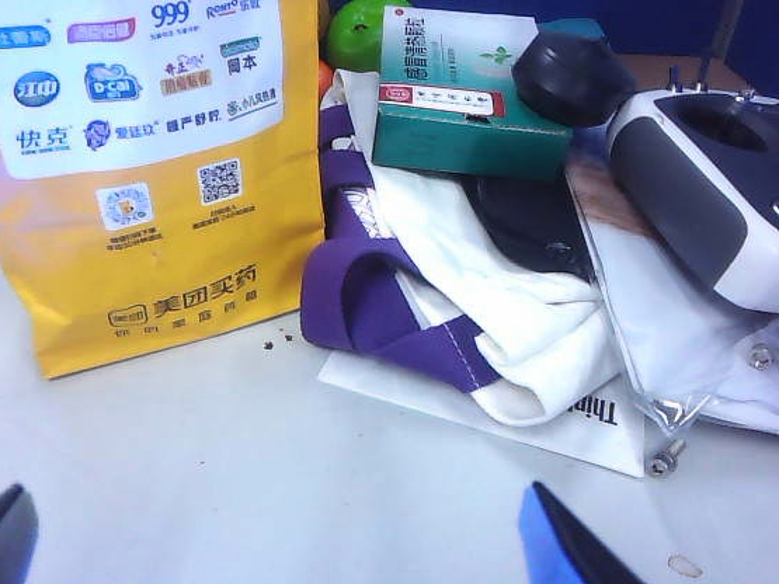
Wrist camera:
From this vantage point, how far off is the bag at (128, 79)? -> approximately 24cm
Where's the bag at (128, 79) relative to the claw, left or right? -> left
